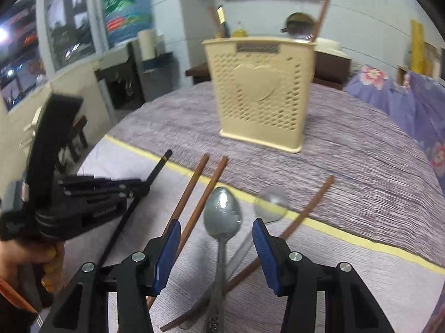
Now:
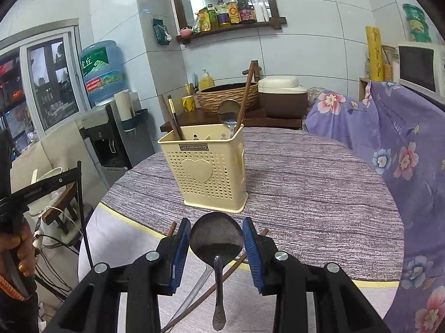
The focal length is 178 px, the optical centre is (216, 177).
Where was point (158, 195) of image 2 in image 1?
[183, 125]
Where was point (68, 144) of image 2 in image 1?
[80, 86]
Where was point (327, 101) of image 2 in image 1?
[371, 74]
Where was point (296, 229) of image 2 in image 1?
[364, 184]
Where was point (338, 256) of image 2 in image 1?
[408, 226]
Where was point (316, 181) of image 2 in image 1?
[372, 140]
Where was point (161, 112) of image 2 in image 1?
[188, 56]
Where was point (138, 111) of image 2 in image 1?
[162, 54]
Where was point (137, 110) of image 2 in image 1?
[160, 53]
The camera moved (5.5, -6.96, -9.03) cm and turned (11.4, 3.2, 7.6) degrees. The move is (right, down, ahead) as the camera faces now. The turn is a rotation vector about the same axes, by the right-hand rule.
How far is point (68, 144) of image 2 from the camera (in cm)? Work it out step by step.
Match in image 1: (80, 86)
Lens distortion: too large to triangulate
Estimated depth ≈ 84.2 cm
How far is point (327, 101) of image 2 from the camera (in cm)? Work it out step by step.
Match in image 1: (371, 74)
Lens distortion: too large to triangulate
Estimated depth ≈ 63.3 cm
